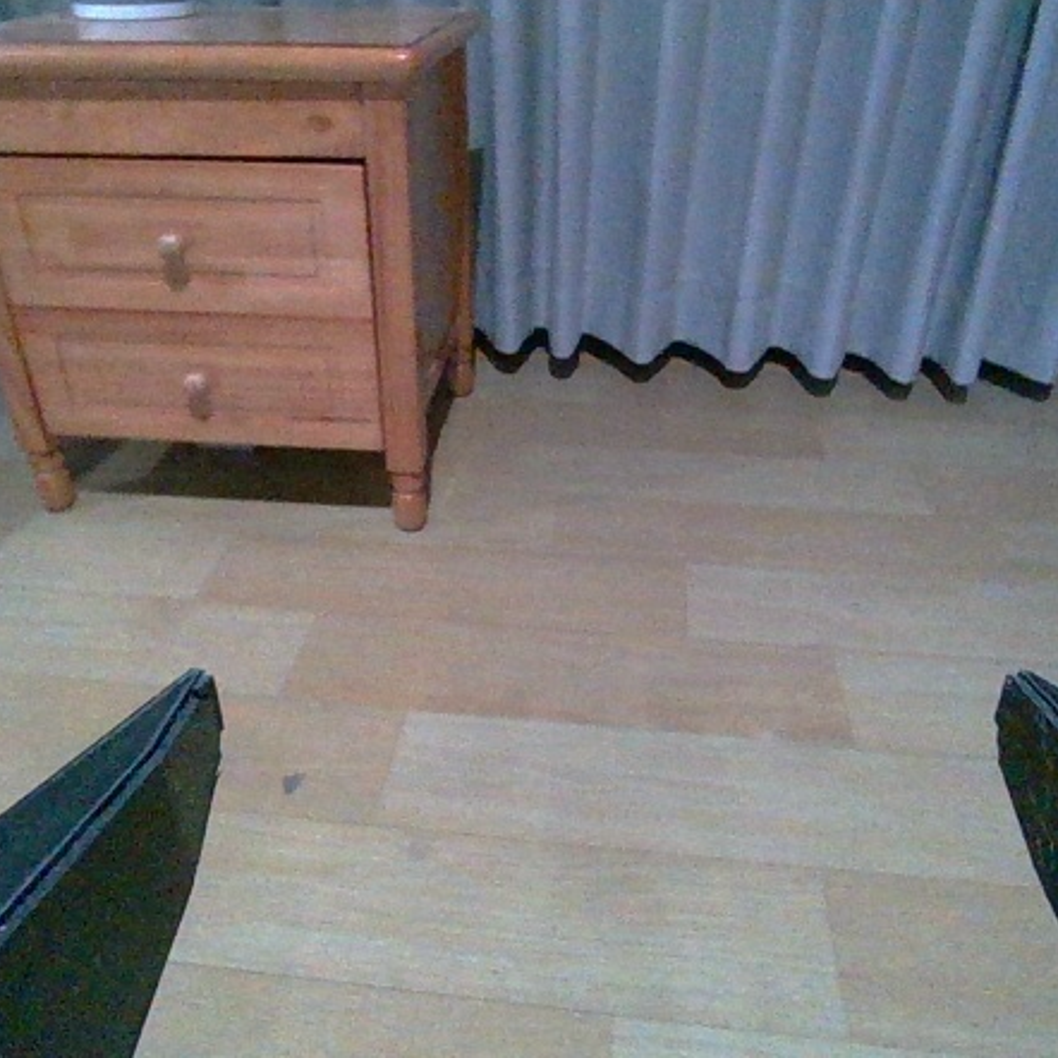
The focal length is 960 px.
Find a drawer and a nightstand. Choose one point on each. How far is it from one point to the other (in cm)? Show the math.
Drawer: pixel (89, 233), depth ≈ 86.6 cm
Nightstand: pixel (214, 207), depth ≈ 84.7 cm
Gap in the image plane ≈ 12.2 cm
Depth gap = 86.6 − 84.7 = 1.9 cm
Straight-line distance = √(gap in the image plane² + depth gap²) = √(12.2² + 1.9²) = 12.3 cm
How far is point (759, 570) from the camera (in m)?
1.03
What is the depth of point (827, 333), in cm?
106.0
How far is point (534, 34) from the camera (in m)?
0.99
